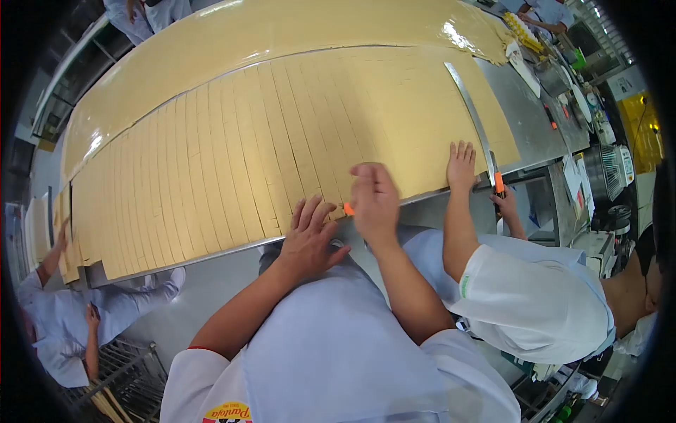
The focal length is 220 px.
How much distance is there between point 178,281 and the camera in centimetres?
128.9

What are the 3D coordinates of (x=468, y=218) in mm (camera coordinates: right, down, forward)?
(264, 10, 389)

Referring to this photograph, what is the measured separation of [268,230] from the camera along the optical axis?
470 millimetres

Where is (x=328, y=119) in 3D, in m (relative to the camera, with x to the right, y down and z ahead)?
(-0.027, -0.231, 0.501)

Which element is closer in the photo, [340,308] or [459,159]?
[340,308]

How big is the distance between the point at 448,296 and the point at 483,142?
0.476 metres

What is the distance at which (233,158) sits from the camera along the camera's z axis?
0.466 meters

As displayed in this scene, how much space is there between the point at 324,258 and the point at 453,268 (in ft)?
0.803

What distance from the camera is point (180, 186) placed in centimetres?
44.7

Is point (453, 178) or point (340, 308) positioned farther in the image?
point (453, 178)

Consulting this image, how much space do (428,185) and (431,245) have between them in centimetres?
16.9

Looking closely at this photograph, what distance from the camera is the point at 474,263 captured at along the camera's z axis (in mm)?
287

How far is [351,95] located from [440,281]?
52.1 cm

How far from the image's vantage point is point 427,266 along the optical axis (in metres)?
0.517

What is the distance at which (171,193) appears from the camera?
443 mm

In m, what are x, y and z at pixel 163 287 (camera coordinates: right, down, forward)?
(-1.210, 0.510, 1.067)

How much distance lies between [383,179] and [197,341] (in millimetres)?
422

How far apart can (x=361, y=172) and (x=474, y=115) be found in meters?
0.539

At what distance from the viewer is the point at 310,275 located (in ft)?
1.371

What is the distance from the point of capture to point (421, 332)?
331 mm
